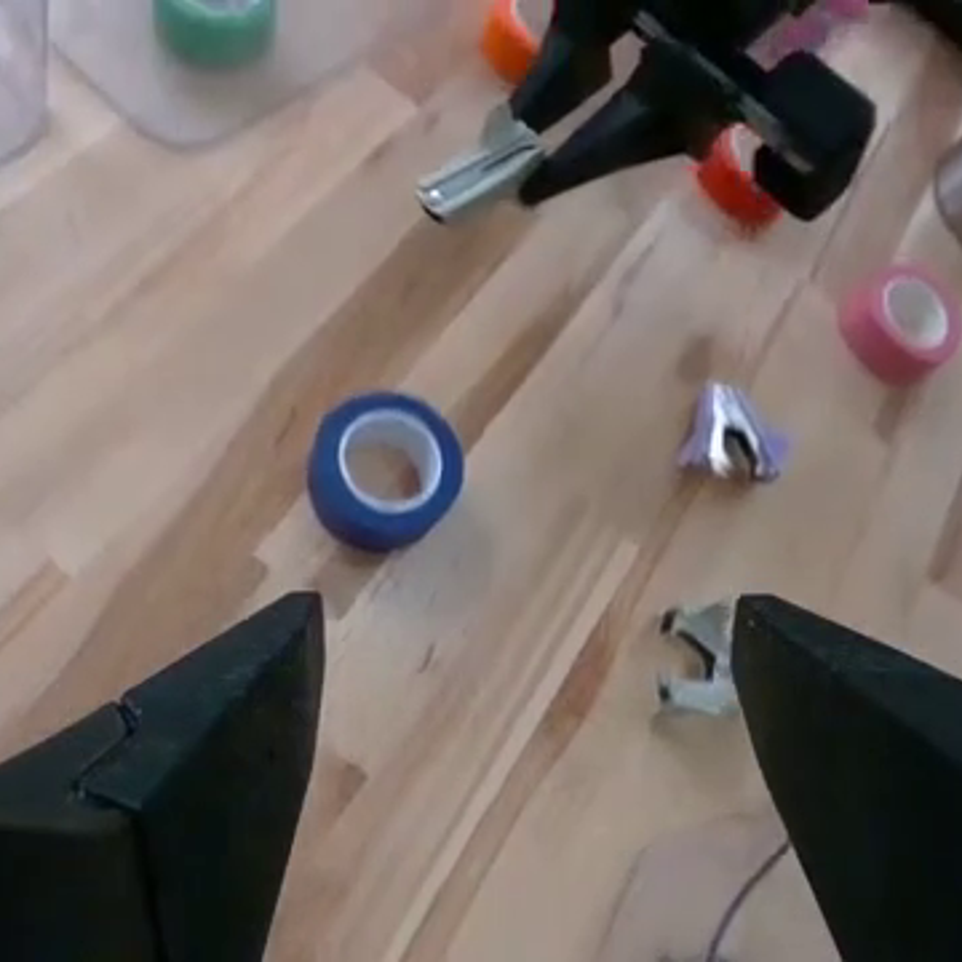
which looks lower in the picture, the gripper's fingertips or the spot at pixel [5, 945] The spot at pixel [5, 945] is lower in the picture.
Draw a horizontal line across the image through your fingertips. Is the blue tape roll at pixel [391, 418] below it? No.
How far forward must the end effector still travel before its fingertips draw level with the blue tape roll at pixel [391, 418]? About 24.5 centimeters, forward only.
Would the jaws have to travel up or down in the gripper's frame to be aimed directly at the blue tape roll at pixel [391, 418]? Move down.
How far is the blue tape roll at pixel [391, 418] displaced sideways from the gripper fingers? Best guess: 3.3 centimeters left.
